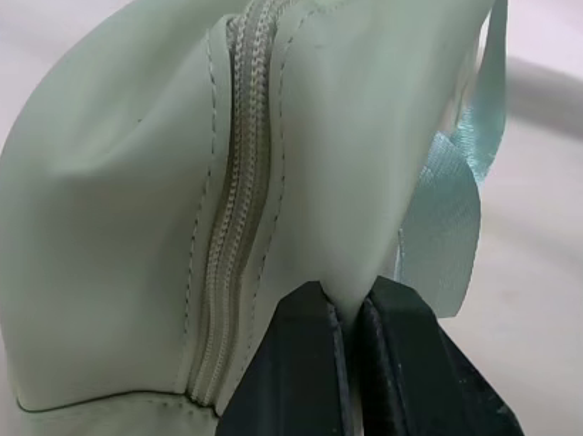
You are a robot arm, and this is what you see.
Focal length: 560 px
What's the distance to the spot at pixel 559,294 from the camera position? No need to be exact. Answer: About 27 cm.
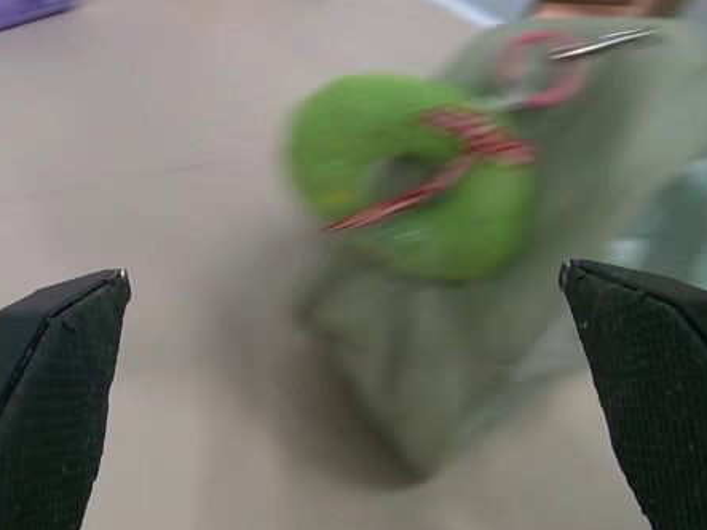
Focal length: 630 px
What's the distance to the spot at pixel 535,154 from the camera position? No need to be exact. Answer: About 21 cm.
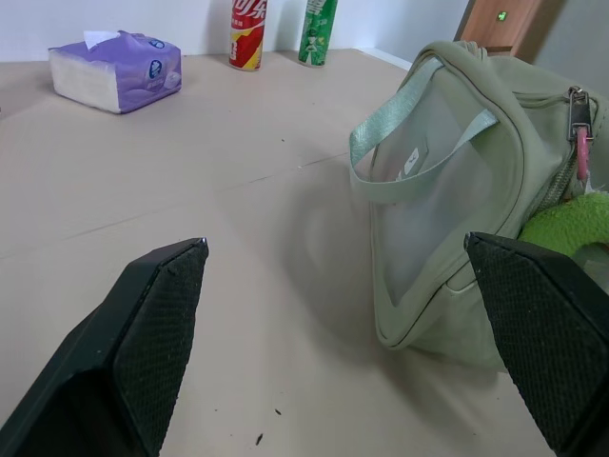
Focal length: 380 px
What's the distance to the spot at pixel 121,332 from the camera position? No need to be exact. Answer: About 6 cm.
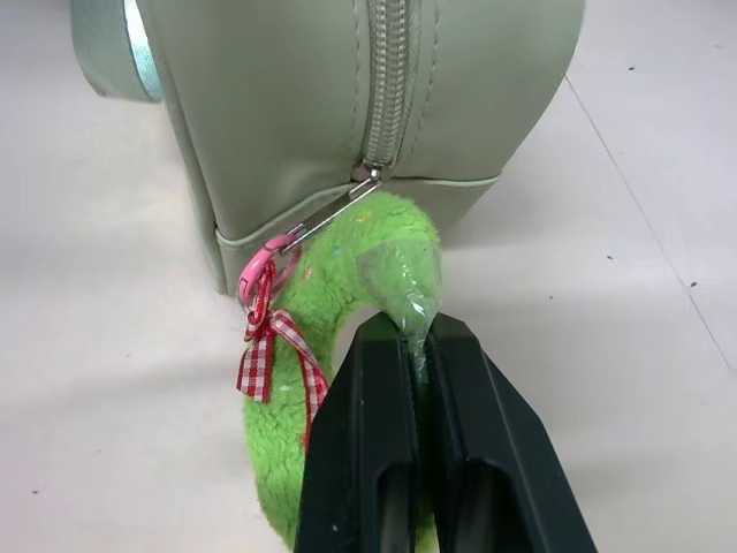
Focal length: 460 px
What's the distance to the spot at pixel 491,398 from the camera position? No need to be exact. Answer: About 7 cm.
